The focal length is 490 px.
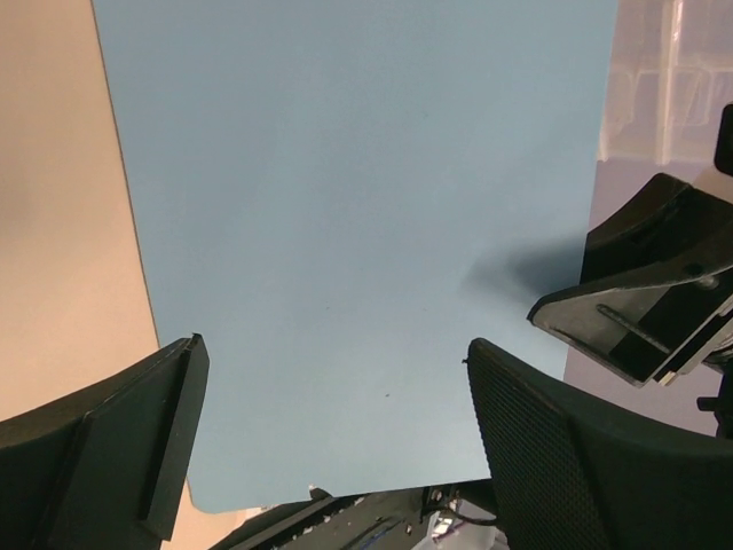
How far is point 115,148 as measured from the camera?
199 mm

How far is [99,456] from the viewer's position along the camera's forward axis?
0.080 meters

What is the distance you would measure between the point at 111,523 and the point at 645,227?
11.23 inches

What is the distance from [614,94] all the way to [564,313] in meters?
0.394

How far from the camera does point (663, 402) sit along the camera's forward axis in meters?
0.802

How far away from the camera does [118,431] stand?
0.087 meters

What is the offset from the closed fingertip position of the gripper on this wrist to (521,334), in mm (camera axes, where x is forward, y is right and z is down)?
(112, 91, 11)

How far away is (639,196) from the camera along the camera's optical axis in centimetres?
28.6

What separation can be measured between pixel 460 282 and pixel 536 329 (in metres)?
0.051

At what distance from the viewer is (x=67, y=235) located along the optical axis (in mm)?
189

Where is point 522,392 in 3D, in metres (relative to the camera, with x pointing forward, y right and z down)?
(0.103, 0.032, 0.024)

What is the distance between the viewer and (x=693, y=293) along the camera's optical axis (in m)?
0.255

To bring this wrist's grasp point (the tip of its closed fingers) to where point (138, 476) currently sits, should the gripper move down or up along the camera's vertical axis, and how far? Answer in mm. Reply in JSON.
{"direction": "down", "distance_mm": 20}

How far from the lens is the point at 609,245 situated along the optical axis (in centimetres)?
27.3

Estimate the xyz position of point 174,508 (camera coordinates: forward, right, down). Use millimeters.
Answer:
(116, -47, 57)

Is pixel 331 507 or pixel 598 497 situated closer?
pixel 598 497

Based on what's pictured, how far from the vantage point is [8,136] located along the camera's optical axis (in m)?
0.165

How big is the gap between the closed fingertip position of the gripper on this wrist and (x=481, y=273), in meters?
0.120

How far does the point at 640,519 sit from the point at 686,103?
56.0 cm

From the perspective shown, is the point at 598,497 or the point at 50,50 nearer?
the point at 598,497

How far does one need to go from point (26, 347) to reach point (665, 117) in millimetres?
596

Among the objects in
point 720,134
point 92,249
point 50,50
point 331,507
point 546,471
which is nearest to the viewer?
point 546,471

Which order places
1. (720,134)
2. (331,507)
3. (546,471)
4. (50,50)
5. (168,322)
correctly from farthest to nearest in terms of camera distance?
(331,507), (720,134), (168,322), (50,50), (546,471)

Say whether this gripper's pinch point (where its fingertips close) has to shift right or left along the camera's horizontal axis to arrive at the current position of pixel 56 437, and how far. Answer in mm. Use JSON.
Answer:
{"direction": "left", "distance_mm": 36}

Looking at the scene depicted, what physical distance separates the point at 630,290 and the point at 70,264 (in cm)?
25.4

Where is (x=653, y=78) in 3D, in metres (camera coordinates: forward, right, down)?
(0.493, 0.279, -0.192)
